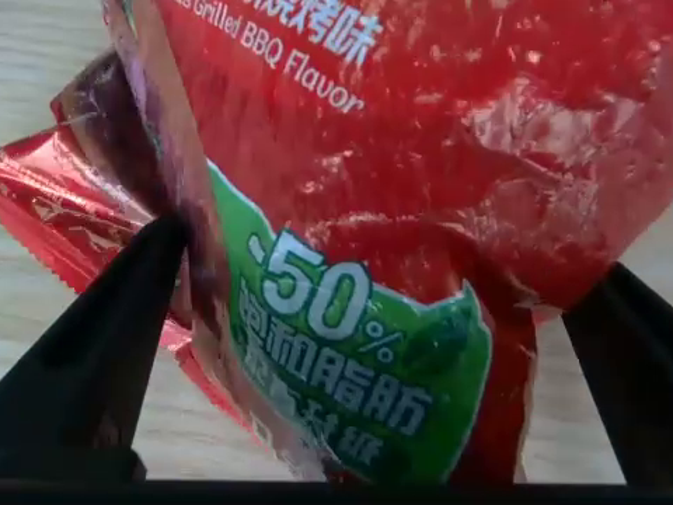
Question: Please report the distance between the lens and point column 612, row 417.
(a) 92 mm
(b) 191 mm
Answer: (a)

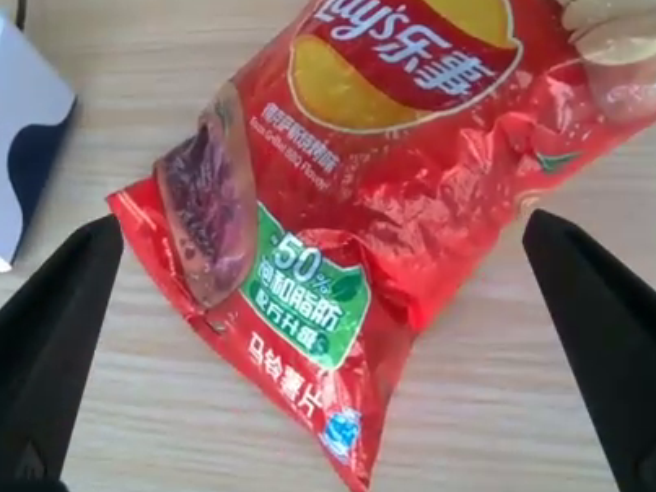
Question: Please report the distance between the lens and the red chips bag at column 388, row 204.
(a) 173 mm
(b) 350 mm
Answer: (a)

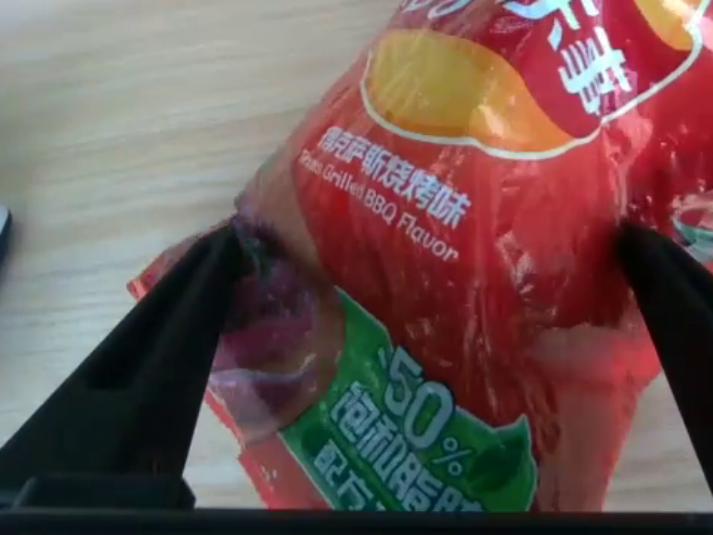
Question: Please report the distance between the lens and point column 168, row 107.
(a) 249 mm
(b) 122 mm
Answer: (a)

